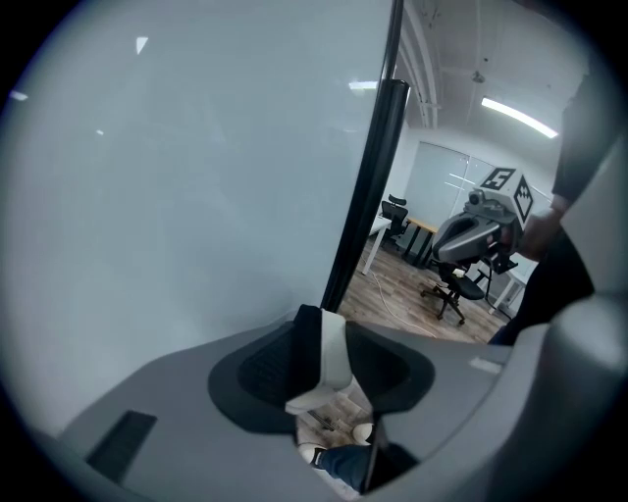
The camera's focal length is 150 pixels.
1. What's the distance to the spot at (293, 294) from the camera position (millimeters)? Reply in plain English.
Looking through the camera, the spot at (293, 294) is about 112 mm away.
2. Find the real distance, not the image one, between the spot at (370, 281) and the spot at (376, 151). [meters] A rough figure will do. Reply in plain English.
The 3D distance between the spot at (370, 281) and the spot at (376, 151) comes to 1.92 m.
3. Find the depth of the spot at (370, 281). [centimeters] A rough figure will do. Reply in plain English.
The z-distance from the camera to the spot at (370, 281) is 184 cm.
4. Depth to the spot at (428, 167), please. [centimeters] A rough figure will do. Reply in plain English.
The estimated depth of the spot at (428, 167) from the camera is 241 cm.
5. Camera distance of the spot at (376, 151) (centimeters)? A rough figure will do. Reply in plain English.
Relative to the camera, the spot at (376, 151) sits at a depth of 10 cm.
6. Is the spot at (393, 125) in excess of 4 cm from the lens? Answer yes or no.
Yes
